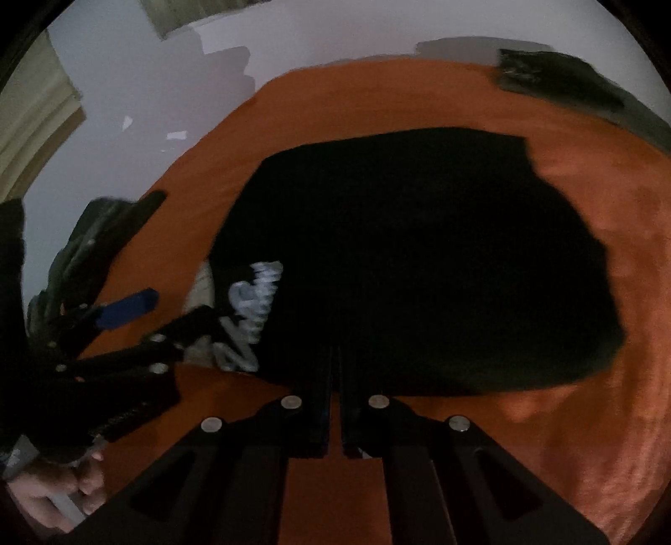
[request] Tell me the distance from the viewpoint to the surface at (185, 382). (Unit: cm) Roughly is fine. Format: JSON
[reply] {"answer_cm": 23}
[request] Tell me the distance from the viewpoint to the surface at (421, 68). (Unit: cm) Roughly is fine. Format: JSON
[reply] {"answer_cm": 46}
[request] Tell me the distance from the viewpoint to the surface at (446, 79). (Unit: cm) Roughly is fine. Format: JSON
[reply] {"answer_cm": 38}
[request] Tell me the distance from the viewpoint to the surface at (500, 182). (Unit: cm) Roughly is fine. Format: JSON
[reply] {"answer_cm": 20}
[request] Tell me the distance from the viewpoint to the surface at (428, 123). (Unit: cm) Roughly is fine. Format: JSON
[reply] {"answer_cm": 30}
